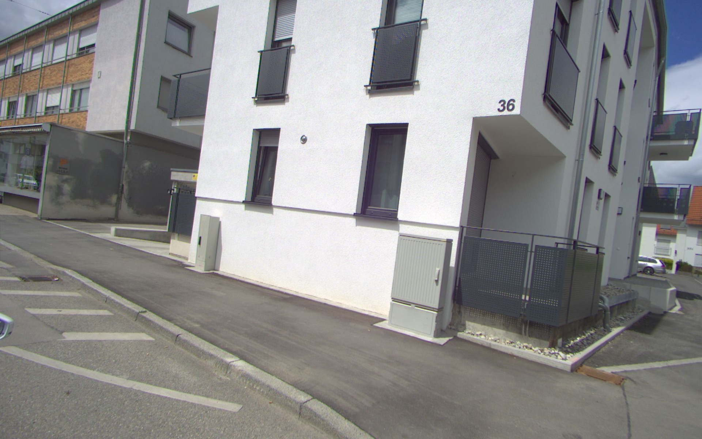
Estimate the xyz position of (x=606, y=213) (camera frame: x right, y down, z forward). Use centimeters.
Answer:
(715, -44, 1017)

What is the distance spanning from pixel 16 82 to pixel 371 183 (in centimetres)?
2884

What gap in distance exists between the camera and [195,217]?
8.81m

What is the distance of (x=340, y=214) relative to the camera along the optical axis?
6.65 meters

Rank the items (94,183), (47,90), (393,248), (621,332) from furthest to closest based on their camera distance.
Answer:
(47,90), (94,183), (621,332), (393,248)

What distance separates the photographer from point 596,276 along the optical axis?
600cm

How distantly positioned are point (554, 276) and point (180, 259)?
8.37m

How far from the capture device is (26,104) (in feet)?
73.7

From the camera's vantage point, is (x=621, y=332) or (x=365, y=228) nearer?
(x=365, y=228)

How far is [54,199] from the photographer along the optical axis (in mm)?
13461

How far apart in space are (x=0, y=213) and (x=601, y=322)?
1880 cm

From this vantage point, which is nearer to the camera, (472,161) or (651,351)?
(472,161)

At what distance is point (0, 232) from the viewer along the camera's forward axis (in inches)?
398

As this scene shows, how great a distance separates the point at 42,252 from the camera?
324 inches

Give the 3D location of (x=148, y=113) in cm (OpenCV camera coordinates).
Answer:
(-872, -473, 1538)

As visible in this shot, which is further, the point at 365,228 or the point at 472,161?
the point at 365,228

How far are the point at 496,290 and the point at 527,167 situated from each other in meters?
3.31

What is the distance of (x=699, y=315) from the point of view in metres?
11.1

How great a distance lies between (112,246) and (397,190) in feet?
27.0

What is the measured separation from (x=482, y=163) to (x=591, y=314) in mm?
3308

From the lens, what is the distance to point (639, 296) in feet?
34.9

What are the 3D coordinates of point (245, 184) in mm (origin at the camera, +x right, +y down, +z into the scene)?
(-2377, -951, 7980)

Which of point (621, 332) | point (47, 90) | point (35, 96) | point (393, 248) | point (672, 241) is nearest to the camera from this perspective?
point (393, 248)
